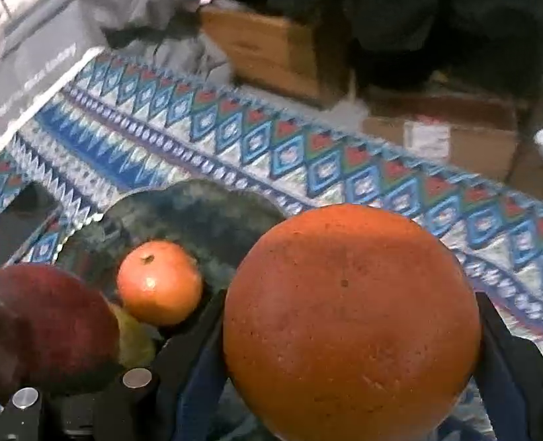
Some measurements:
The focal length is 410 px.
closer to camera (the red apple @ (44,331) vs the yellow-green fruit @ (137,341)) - the red apple
